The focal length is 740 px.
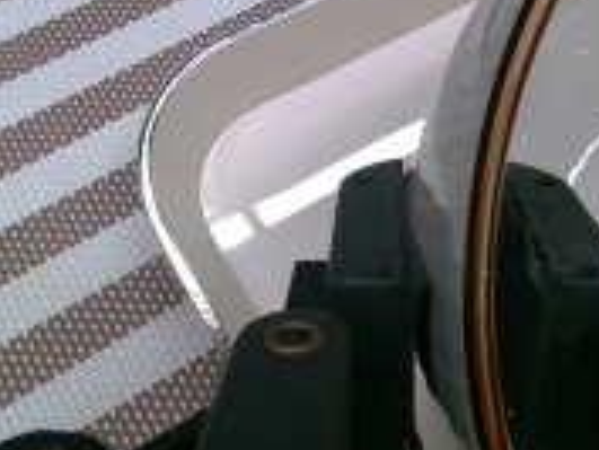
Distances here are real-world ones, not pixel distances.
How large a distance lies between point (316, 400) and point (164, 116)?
0.097 m

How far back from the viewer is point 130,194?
163 millimetres

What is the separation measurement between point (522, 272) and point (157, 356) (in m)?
0.089

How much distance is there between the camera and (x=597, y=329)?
0.073m

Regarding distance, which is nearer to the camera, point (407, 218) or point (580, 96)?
point (407, 218)

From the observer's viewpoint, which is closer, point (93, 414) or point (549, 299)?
point (549, 299)

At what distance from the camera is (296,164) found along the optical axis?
160 millimetres

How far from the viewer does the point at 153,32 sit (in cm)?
17.9

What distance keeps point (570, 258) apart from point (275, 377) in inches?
1.34

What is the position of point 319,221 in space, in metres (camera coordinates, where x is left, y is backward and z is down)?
(-0.005, -0.155, -0.001)

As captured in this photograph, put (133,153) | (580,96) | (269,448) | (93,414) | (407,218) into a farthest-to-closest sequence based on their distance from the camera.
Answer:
(133,153), (93,414), (580,96), (407,218), (269,448)

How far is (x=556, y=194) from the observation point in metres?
0.092

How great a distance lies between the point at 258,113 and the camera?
0.164 metres

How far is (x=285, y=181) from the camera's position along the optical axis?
15.9cm

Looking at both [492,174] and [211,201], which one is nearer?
[492,174]

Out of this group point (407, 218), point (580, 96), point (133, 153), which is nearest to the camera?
point (407, 218)

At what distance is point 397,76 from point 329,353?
110 millimetres

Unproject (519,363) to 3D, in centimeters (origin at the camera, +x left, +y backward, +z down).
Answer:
(-2.4, -7.7, 1.5)

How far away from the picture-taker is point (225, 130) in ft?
0.531

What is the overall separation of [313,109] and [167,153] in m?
0.034

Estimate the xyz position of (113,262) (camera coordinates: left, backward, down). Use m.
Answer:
(0.037, -0.157, 0.007)

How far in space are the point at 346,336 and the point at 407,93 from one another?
104 mm

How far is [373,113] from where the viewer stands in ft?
0.536
